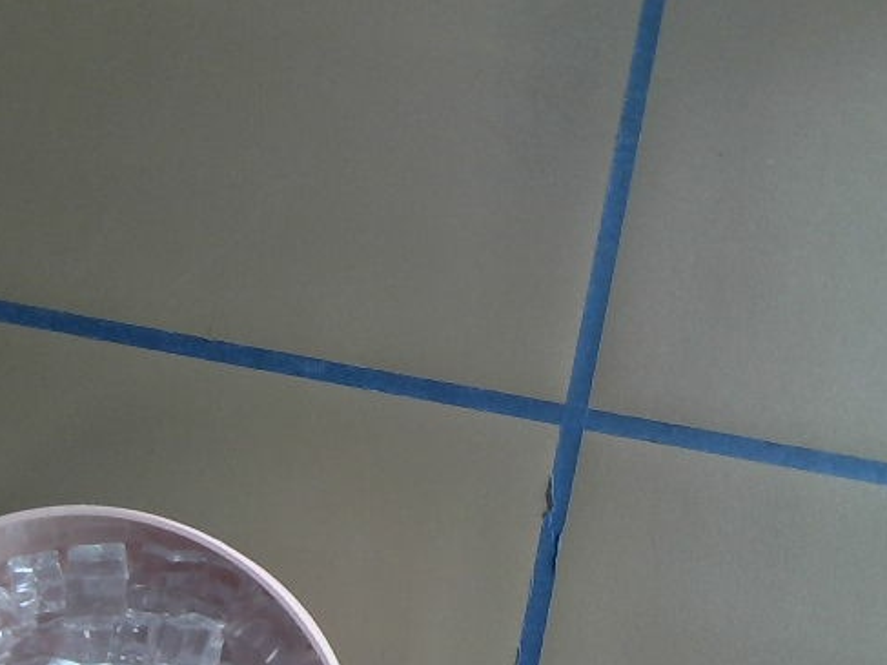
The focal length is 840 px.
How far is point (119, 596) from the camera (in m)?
0.335
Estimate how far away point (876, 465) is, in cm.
38.0
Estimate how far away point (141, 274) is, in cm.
39.6
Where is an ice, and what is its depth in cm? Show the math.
Pixel: (95, 565)
Edge pixels: (96, 543), (96, 613)
Apparent size = 613 - 543 = 70 px
Actual size ≈ 2.7 cm
Depth = focal length × actual size / apparent size = 840 × 2.7 / 70 = 32.4 cm
